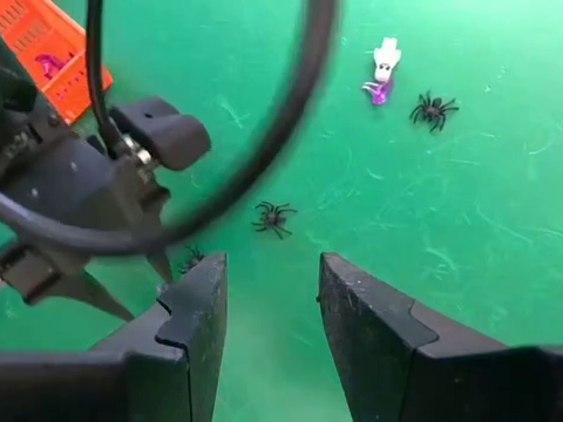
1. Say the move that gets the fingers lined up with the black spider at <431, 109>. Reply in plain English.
5.0 in to the right and 1.0 in up in the gripper frame.
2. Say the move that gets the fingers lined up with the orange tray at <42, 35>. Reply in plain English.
9.3 in to the left and 3.4 in up in the gripper frame.
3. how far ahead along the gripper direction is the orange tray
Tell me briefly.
14.2 in along the approach axis.
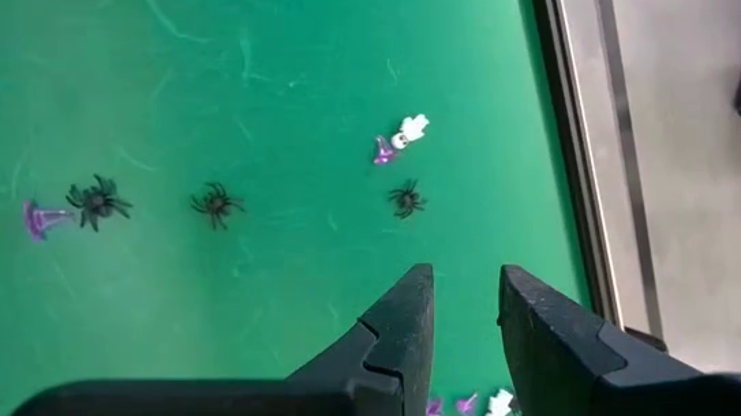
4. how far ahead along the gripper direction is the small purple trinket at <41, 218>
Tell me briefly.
5.9 in along the approach axis.
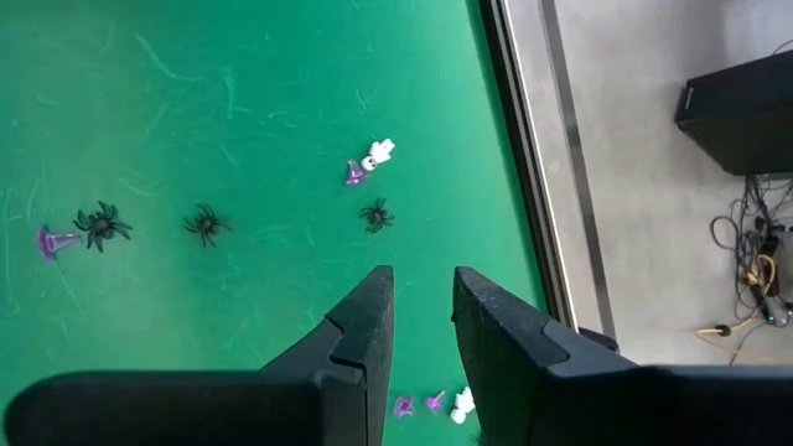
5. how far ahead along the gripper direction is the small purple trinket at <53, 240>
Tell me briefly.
6.0 in along the approach axis.
